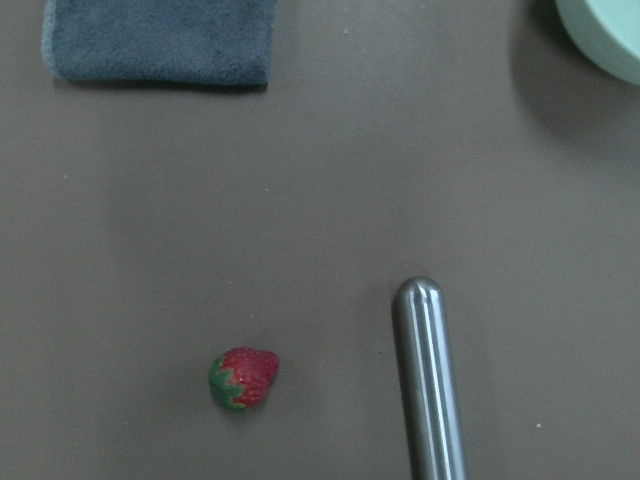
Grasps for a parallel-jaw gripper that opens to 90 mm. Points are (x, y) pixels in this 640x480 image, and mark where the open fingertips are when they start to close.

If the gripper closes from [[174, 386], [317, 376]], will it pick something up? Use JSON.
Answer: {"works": true}

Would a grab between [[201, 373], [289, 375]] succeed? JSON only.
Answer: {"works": true}

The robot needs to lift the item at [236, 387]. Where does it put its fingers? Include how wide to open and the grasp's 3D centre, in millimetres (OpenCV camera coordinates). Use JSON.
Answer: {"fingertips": [[201, 344], [285, 399]], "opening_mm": 54, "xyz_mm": [-42, 73, 251]}

